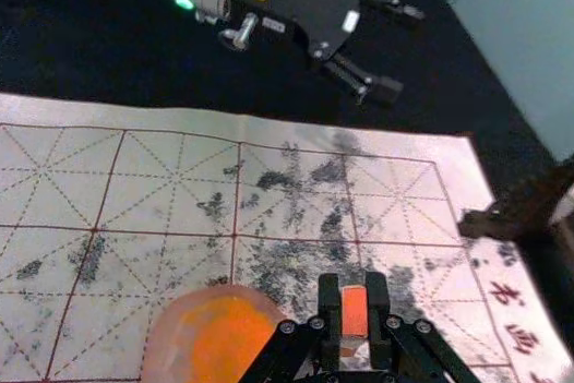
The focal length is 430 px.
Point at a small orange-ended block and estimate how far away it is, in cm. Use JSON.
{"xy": [354, 296], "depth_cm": 15.8}
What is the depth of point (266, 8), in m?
0.32
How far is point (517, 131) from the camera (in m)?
0.51
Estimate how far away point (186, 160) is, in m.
0.37
